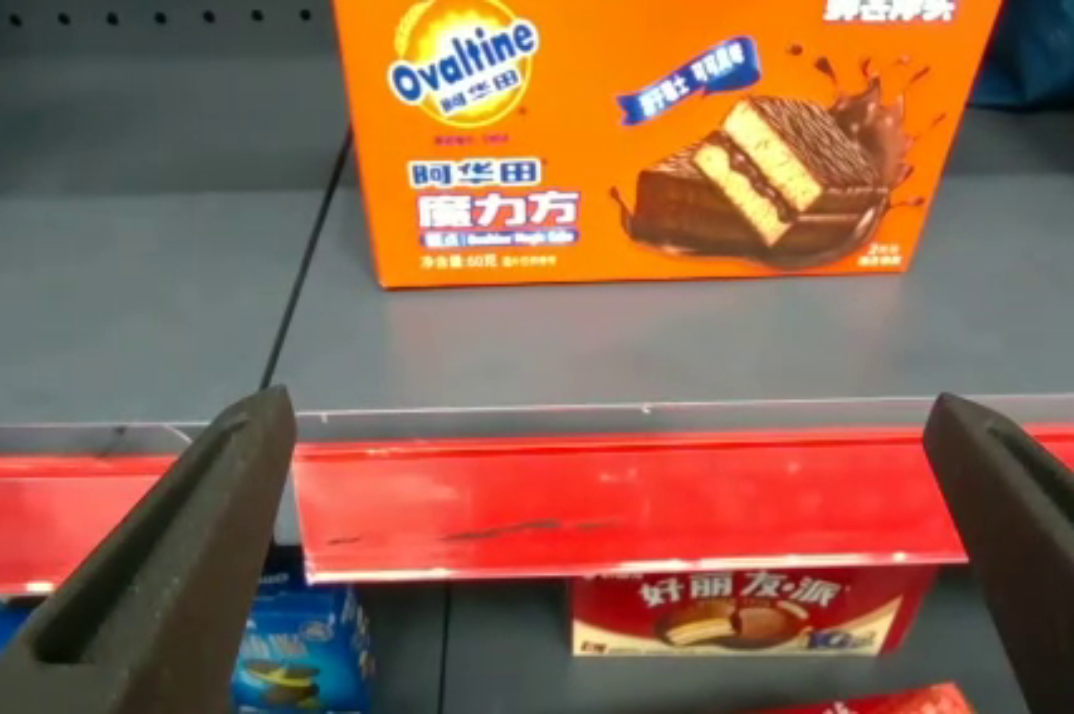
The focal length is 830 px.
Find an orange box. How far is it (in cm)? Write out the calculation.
Pixel: (652, 129)
Edge pixels: (355, 139), (952, 139)
Apparent size = 952 − 355 = 597 px
Physical size ≈ 16.7 cm
Depth = focal length × physical size / apparent size = 830 × 16.7 / 597 = 23.2 cm
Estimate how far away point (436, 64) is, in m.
0.21
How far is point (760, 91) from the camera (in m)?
0.22
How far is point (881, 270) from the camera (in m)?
0.26
